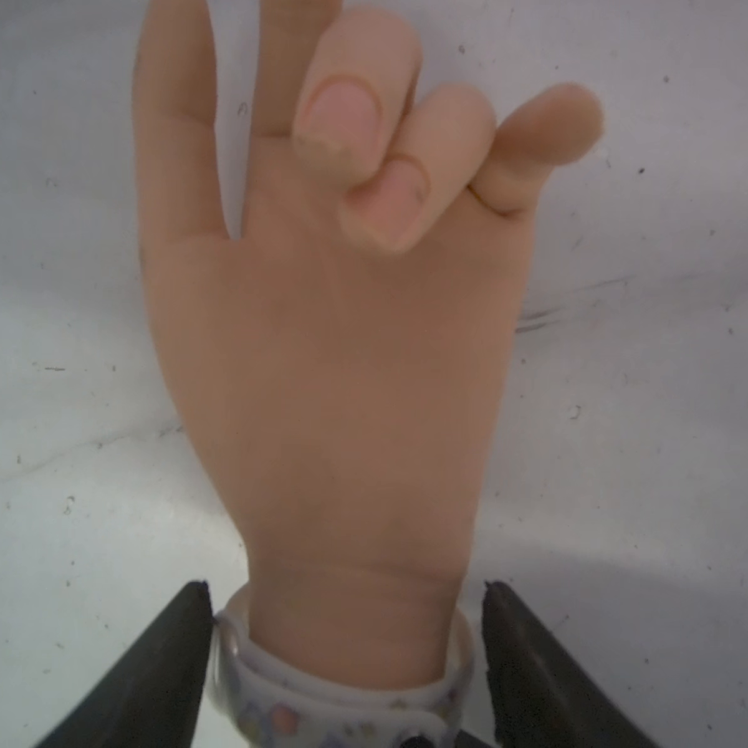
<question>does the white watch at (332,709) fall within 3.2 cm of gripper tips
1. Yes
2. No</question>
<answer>1</answer>
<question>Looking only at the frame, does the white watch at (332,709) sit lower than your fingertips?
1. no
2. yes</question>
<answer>2</answer>
